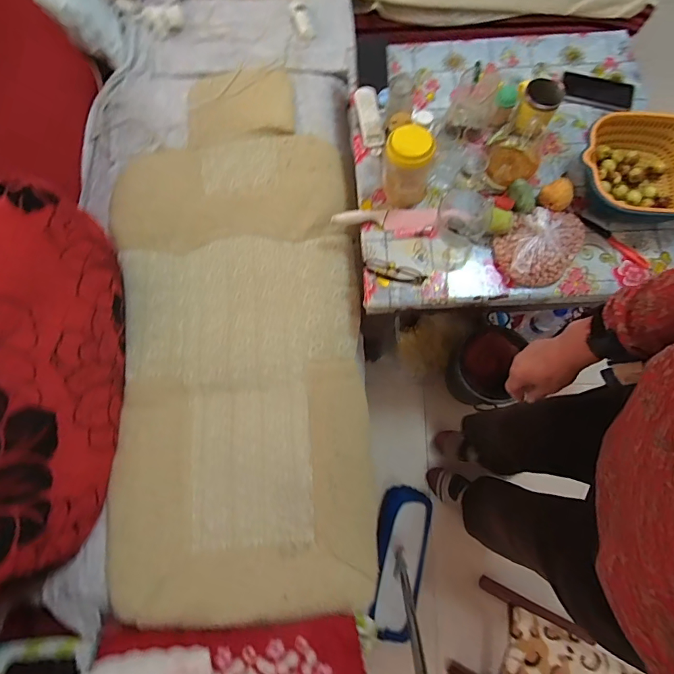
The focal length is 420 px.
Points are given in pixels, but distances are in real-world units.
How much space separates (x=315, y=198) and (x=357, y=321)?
12.63 inches

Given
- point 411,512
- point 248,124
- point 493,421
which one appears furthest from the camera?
point 411,512

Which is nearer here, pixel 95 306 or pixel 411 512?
pixel 95 306

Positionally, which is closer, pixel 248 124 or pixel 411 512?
pixel 248 124

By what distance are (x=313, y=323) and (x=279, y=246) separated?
200mm

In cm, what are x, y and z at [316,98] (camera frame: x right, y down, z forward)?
(-5.5, -63.3, 111.0)

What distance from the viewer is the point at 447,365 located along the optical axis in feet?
4.259

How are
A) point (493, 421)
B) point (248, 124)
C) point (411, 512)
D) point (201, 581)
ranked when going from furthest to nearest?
point (411, 512) > point (248, 124) > point (493, 421) > point (201, 581)

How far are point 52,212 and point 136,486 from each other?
0.540 meters

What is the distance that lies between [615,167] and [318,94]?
2.414 ft

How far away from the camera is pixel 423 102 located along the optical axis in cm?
101.3

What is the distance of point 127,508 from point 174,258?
54.0cm

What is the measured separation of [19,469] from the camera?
2.283ft

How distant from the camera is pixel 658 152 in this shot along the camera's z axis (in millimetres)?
901

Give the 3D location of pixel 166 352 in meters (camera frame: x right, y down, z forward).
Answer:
(-0.368, 0.034, 0.905)

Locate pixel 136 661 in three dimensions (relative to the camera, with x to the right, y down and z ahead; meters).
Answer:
(-0.351, 0.568, 0.734)

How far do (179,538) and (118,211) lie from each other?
0.761 m

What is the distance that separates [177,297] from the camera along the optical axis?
0.932 m

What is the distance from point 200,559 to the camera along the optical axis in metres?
0.797

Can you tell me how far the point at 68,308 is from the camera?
784 millimetres

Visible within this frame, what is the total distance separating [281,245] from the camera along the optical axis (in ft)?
3.208

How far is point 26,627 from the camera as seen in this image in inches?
34.03

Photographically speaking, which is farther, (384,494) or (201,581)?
(384,494)
